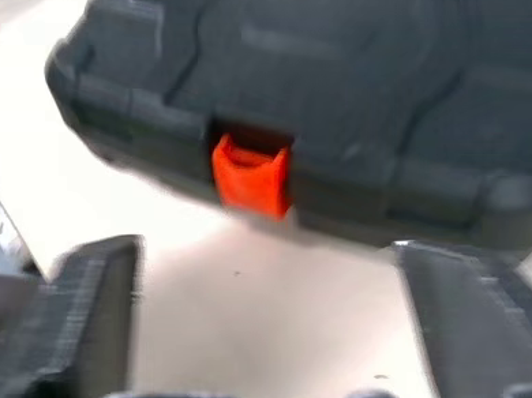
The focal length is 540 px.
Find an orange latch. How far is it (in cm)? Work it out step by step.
Position in the image: (248, 176)
Endpoints: (244, 208), (257, 151)
Apparent size = √((257 − 244)² + (208 − 151)²) = 58 px
Actual size ≈ 2.2 cm
Distance from the camera = focal length × actual size / apparent size = 540 × 2.2 / 58 = 20.5 cm
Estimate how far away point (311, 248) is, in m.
0.228
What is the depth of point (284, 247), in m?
0.231
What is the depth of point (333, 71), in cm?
20.3
